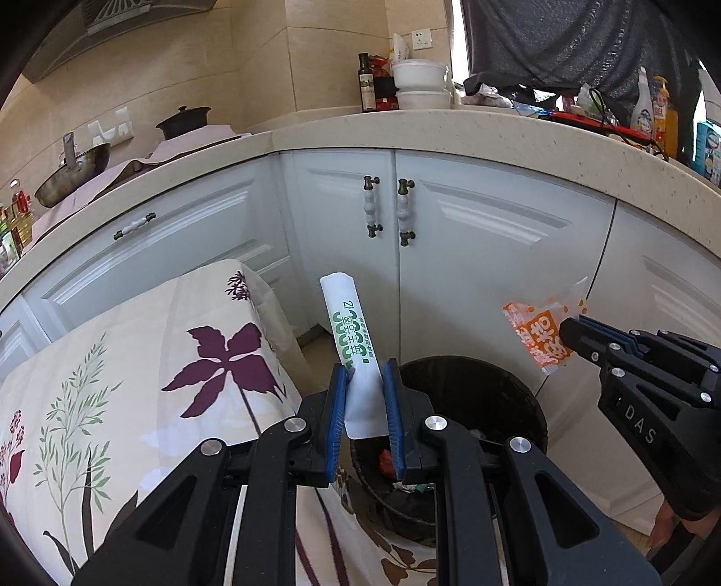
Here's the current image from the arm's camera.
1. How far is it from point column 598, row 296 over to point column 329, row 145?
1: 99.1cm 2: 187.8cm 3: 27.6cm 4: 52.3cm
4
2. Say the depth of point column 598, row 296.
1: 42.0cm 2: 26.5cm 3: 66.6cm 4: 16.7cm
2
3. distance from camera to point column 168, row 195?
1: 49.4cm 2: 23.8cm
1
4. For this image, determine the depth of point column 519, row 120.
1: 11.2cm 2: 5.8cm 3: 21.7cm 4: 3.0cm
3
